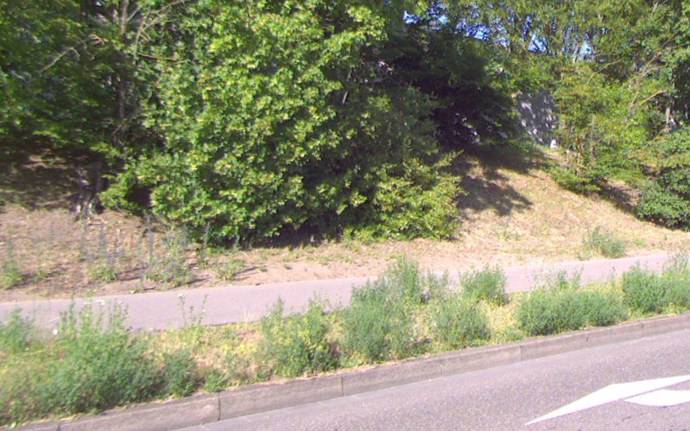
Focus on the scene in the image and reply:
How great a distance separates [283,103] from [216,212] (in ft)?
5.68

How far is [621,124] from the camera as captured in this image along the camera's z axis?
1680 cm

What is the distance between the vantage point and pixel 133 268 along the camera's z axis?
31.7 ft

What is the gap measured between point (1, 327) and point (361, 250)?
6.24 metres

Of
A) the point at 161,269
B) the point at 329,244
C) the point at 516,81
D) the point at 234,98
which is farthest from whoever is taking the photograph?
the point at 516,81

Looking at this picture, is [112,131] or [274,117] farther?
[112,131]

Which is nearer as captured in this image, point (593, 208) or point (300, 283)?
point (300, 283)

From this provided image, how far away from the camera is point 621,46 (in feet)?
68.6

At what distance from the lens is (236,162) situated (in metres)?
10.4

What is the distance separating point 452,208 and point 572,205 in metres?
5.14

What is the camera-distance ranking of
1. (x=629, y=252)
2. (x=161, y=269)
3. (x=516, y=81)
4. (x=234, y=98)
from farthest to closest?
(x=516, y=81) → (x=629, y=252) → (x=234, y=98) → (x=161, y=269)

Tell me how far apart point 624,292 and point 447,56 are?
9.98 m

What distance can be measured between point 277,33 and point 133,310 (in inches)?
161

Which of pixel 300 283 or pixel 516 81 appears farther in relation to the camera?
pixel 516 81

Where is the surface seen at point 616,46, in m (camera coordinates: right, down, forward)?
(8.23, -4.94, 20.93)

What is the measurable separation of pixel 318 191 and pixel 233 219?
55.7 inches

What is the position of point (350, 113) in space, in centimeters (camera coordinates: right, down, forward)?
(10, -156, 1152)

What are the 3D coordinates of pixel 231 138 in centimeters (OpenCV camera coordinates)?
(-154, -103, 1034)

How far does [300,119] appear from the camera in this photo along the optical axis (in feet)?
34.9

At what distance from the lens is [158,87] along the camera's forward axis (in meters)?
10.8

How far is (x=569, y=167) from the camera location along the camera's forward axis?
18.6m

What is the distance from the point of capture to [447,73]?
16799mm

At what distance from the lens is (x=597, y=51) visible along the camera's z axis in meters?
21.9
